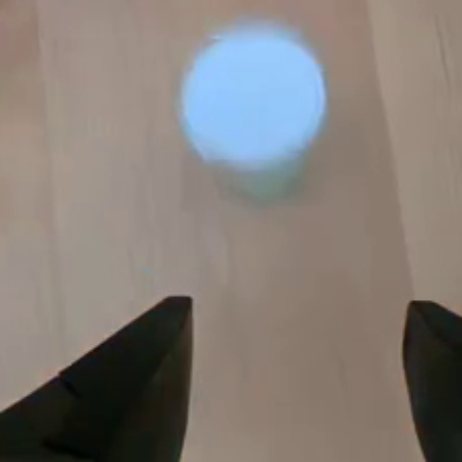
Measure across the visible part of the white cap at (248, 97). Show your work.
True size: about 2.7 cm
Endpoints: (180, 97), (324, 97)
Size in the image = 324 - 180 = 144 px
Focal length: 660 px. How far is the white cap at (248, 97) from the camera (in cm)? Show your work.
Distance = focal length * true size / size in the image = 660 * 2.7 / 144 = 12.4 cm
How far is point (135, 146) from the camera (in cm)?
18.8
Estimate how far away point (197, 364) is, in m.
0.18
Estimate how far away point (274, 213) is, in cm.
18.4
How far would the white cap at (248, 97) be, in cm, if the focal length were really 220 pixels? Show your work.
Distance = focal length * true size / size in the image = 220 * 2.7 / 144 = 4.1 cm
